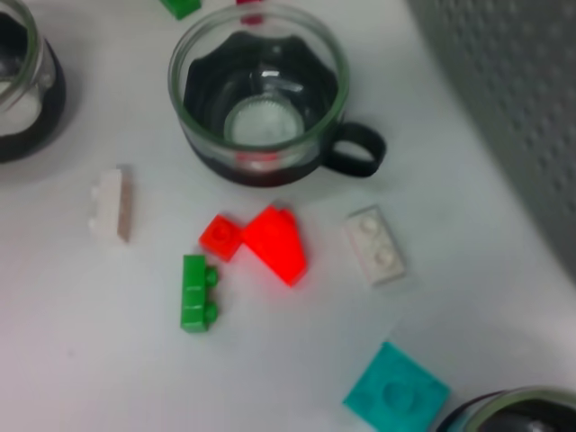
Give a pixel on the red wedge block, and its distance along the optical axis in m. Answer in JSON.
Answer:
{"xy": [276, 242], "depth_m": 0.247}

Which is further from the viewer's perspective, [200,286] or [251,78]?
[251,78]

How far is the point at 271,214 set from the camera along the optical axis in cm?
25.0

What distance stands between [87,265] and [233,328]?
0.243 feet

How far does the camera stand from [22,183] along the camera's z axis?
267 mm

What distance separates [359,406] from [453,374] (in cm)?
4.5

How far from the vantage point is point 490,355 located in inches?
9.45

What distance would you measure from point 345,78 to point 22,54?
0.158 metres

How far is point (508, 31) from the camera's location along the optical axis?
0.212 metres

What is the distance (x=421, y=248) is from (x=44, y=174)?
7.31 inches

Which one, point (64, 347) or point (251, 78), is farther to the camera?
point (251, 78)

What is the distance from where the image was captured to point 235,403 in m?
0.233

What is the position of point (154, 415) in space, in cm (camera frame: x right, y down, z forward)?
(-5.9, 8.3, 23.1)

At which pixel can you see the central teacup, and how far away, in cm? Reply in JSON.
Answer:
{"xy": [261, 94], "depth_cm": 28.3}

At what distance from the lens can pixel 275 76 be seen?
278 mm

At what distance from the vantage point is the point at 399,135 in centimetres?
27.7

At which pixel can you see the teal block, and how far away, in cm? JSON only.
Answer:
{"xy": [396, 389], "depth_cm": 22.7}

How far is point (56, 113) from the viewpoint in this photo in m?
0.264

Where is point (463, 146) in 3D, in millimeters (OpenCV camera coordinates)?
(85, -36, 274)
